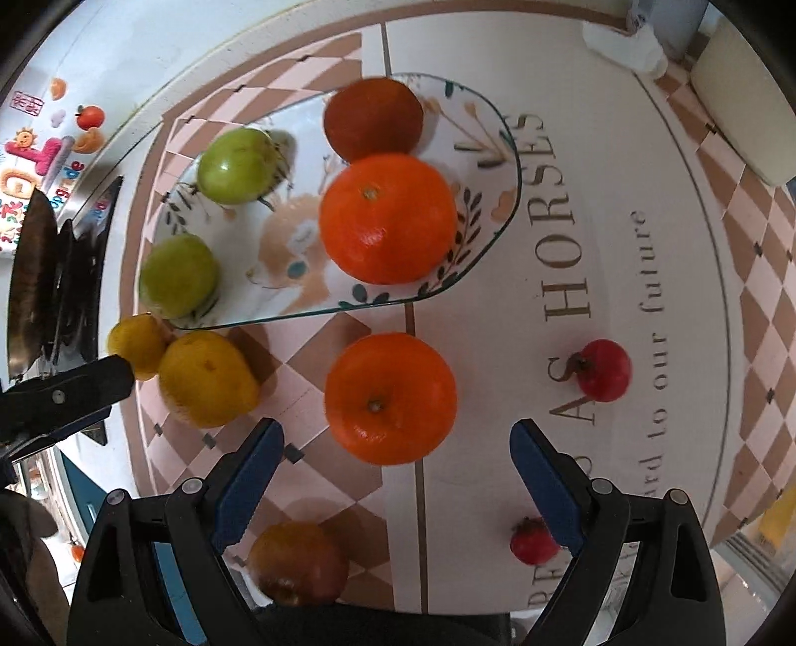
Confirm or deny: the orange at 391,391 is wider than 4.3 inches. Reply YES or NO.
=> NO.
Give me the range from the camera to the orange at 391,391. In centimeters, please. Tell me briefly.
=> The orange at 391,391 is at a depth of 12.3 centimeters.
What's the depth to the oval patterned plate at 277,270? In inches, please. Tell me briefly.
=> The z-distance from the camera to the oval patterned plate at 277,270 is 7.2 inches.
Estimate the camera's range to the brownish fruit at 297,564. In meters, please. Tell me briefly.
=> The brownish fruit at 297,564 sits 0.133 meters from the camera.
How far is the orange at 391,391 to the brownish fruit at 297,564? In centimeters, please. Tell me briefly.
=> From the orange at 391,391 to the brownish fruit at 297,564 it is 12.0 centimeters.
